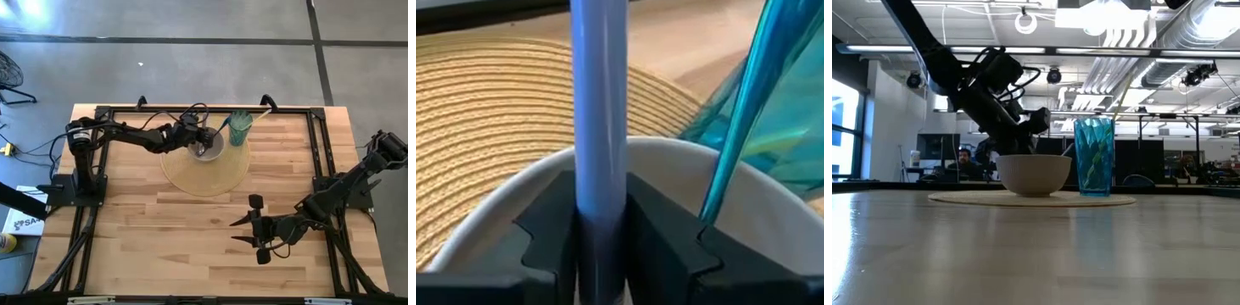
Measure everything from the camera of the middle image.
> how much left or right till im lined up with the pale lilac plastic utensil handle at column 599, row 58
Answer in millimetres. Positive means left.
4
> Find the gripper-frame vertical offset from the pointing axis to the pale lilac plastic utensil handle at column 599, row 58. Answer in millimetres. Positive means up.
42
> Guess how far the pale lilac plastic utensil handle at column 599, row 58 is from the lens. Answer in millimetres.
73
